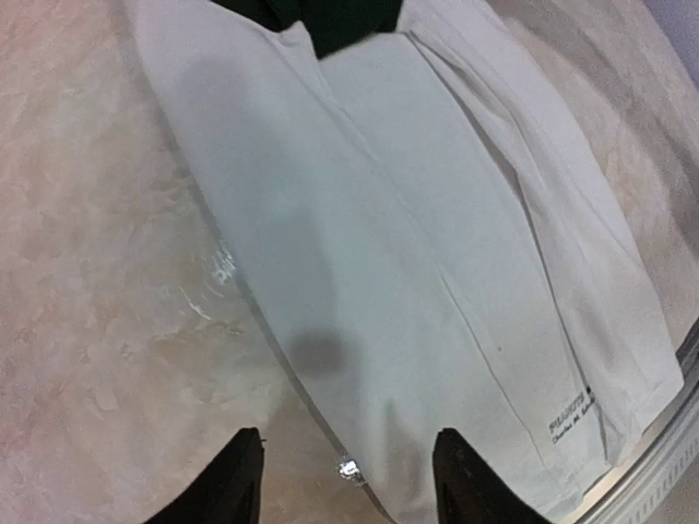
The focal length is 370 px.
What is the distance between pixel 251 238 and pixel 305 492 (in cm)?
14.5

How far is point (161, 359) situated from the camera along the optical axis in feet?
0.575

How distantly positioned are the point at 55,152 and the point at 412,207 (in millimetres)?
224

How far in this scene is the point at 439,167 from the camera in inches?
8.49

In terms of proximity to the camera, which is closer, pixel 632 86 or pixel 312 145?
pixel 312 145

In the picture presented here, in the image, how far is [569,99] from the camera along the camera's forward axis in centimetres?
24.9

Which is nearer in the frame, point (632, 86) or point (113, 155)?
point (113, 155)

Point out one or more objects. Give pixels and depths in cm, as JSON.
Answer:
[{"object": "white T-shirt", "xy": [437, 273], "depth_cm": 20.7}]

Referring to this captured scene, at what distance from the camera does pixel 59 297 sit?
168 millimetres

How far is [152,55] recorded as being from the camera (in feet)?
0.611

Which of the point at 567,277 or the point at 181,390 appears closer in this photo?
the point at 181,390

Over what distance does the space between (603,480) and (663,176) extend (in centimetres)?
28.3

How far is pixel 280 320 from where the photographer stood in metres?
0.189

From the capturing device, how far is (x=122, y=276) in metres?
0.177

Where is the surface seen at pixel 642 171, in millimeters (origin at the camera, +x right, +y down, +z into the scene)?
(268, -76, 257)

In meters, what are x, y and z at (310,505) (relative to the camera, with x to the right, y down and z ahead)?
(-0.020, 0.142, 0.178)

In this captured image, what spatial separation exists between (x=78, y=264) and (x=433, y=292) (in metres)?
0.204

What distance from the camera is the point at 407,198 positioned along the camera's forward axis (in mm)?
209
